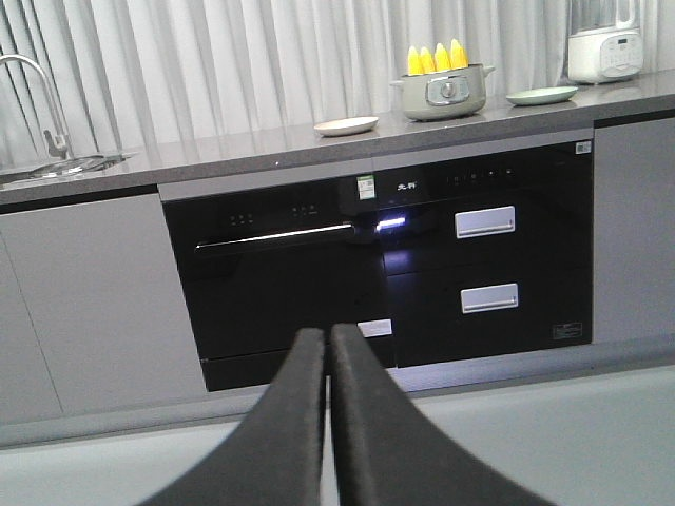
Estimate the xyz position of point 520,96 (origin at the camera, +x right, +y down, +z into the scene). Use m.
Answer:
(0.579, -0.399, 1.528)

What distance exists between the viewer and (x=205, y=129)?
6.589 ft

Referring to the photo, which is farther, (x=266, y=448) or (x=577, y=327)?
(x=577, y=327)

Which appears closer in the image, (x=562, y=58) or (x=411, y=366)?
(x=411, y=366)

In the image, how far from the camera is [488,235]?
1.471 m

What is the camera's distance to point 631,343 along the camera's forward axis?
158.3 centimetres

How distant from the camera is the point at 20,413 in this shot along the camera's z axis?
64.37 inches

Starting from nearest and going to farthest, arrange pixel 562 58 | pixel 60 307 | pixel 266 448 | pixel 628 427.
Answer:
pixel 266 448, pixel 628 427, pixel 60 307, pixel 562 58

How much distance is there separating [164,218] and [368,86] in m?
0.952

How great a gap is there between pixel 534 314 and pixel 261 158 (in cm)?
92.1

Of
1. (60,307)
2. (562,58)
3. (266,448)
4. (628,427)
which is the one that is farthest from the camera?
(562,58)

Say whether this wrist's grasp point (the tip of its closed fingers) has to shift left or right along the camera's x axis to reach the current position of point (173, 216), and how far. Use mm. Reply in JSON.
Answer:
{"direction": "left", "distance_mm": 410}

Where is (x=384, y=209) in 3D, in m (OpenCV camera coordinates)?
(0.172, -0.064, 1.445)

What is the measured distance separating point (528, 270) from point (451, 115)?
0.498 meters

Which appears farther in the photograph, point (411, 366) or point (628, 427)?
point (411, 366)

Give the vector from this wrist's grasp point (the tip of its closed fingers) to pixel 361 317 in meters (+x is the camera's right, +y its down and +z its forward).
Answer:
(0.115, 0.225, 1.427)

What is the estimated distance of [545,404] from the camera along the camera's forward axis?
1503 millimetres

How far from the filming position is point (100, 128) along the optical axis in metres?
2.006

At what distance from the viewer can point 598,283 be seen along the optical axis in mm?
1516

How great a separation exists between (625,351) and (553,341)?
0.229 meters

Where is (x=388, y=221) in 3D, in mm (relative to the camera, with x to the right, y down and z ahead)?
(186, -29, 1456)

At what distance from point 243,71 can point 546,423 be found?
154.3cm

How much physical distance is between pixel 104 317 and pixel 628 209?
59.42 inches

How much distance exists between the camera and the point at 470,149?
139.1 centimetres

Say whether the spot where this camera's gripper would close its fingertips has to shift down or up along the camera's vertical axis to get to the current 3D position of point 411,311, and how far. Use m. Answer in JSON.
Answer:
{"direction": "down", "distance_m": 0.205}

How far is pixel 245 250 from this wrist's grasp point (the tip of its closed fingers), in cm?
135.4

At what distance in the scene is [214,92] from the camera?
199.4 cm
